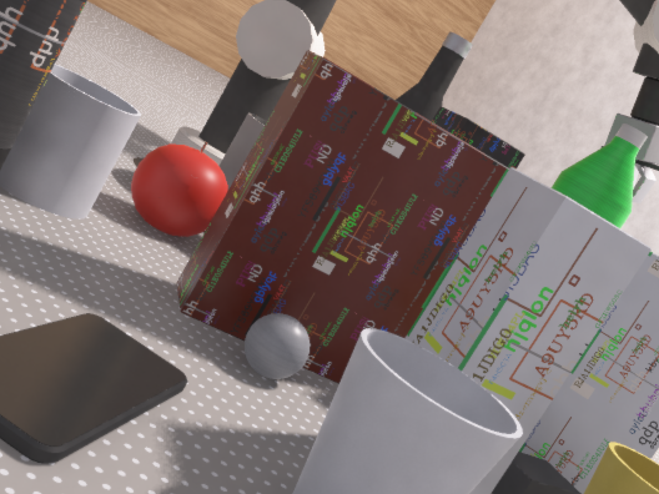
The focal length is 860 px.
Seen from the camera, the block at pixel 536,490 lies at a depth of 0.580 m.
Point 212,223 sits 0.626 m from the camera.
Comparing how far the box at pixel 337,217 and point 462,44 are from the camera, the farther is point 462,44.
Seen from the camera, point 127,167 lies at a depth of 0.924 m.
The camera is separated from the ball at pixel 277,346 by 0.543 m.
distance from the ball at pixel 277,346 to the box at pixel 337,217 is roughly 0.105 m
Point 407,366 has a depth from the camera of 0.442 m.
